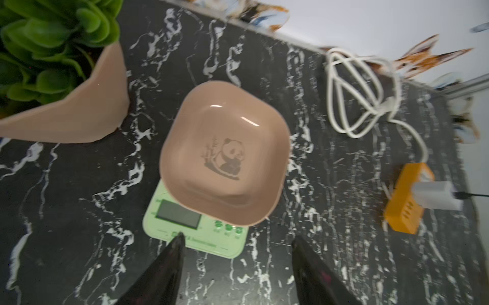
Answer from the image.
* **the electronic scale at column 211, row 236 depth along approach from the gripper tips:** 8.7 centimeters.
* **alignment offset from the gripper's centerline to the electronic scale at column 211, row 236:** Left: 3.6 centimeters / down: 10.6 centimeters.
